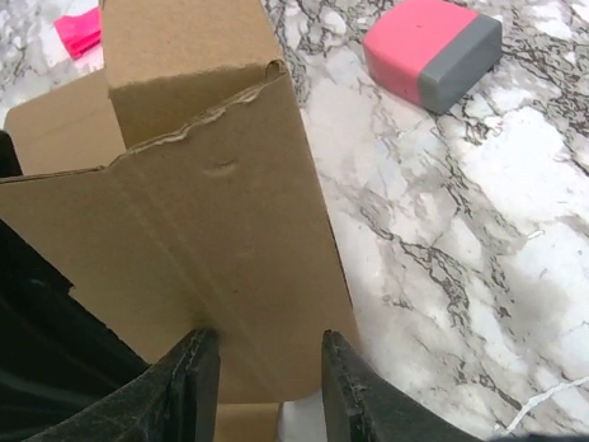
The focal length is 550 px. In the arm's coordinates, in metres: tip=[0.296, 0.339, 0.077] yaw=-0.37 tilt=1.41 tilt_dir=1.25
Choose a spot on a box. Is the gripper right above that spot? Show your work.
Box: pixel (166, 202)
Going straight down, the gripper lands at: (268, 342)
Gap right in the image: about -0.004 m
Gap up in the image: about 0.008 m
Image right, in the arm's axes = (cos(yaw), sin(yaw)) = (cos(-0.37), sin(-0.37)) = (0.932, -0.362)
Image up, in the arm's axes = (-sin(yaw), cos(yaw)) = (0.362, 0.932)
Move = gap right * image right + gap up * image up = -0.004 * (0.932, -0.362) + 0.008 * (0.362, 0.932) = (-0.001, 0.009) m
New position = tip + move = (0.296, 0.339) + (-0.001, 0.009) = (0.295, 0.348) m
Distance to move = sqrt((-0.001)^2 + 0.009^2) = 0.009 m
Lined up (within 0.02 m)? 0.009 < 0.02, so yes
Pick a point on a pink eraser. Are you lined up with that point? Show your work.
Pink eraser: pixel (432, 43)
Going straight down, the gripper lands at: (268, 342)
Gap right in the image: about 0.061 m
Gap up in the image: about 0.145 m
Image right, in the arm's axes = (cos(yaw), sin(yaw)) = (cos(-0.37), sin(-0.37)) = (0.932, -0.362)
Image up, in the arm's axes = (-sin(yaw), cos(yaw)) = (0.362, 0.932)
Move = gap right * image right + gap up * image up = 0.061 * (0.932, -0.362) + 0.145 * (0.362, 0.932) = (0.109, 0.113) m
New position = tip + move = (0.296, 0.339) + (0.109, 0.113) = (0.405, 0.452) m
Distance to move = sqrt(0.109^2 + 0.113^2) = 0.157 m
Lined up (within 0.02 m)? 0.157 >= 0.02, so no
